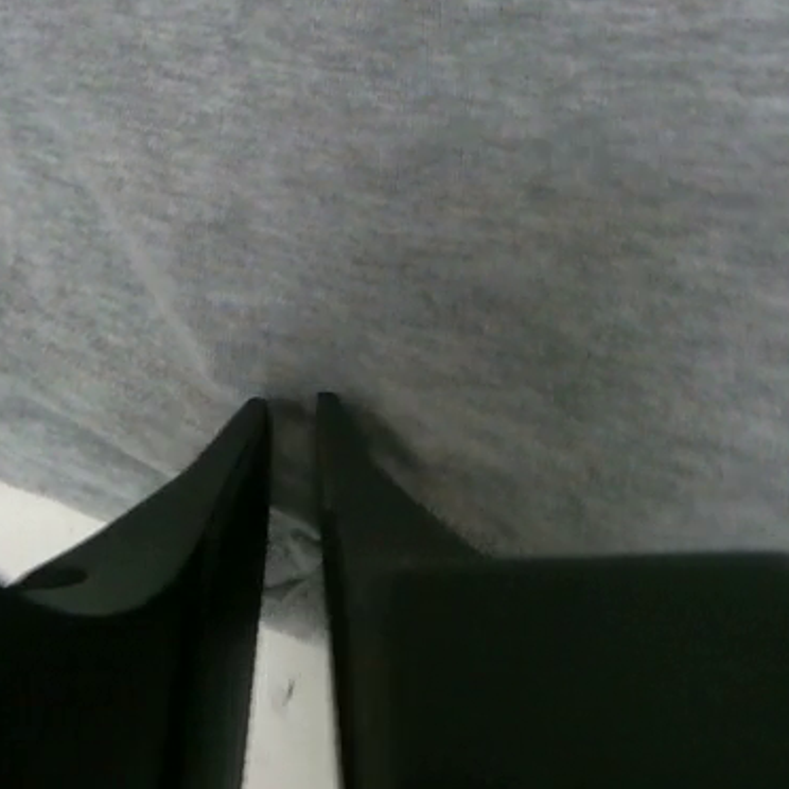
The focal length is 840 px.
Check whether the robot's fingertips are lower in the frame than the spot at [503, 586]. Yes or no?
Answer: no
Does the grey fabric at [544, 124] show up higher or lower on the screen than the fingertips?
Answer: higher
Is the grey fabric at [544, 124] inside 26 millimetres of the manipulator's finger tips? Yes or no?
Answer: no
